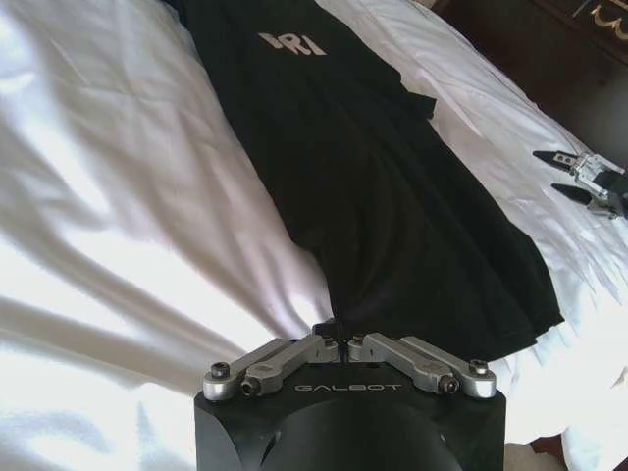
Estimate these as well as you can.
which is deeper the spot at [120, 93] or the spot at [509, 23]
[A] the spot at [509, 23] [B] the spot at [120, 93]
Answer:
A
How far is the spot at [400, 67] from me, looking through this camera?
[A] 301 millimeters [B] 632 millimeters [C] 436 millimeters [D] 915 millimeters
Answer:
D
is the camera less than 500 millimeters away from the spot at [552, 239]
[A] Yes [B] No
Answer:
B
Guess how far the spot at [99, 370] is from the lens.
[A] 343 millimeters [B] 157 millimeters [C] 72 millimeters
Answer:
B
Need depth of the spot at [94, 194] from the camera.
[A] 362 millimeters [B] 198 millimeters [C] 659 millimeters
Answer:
B
